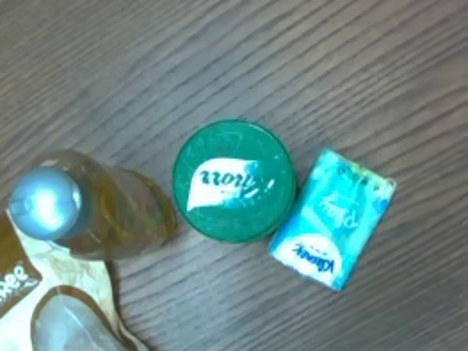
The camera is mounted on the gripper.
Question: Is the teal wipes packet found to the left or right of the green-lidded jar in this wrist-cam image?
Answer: right

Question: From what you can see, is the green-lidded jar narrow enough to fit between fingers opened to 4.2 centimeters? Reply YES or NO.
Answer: NO

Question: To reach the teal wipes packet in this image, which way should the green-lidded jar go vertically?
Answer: down

